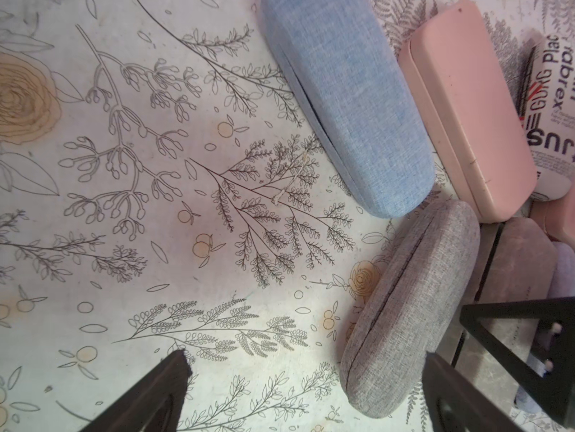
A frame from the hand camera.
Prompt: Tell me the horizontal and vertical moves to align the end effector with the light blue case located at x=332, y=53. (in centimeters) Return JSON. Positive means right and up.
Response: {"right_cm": 1.2, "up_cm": 10.7}

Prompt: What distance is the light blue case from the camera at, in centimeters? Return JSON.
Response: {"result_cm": 13.9}

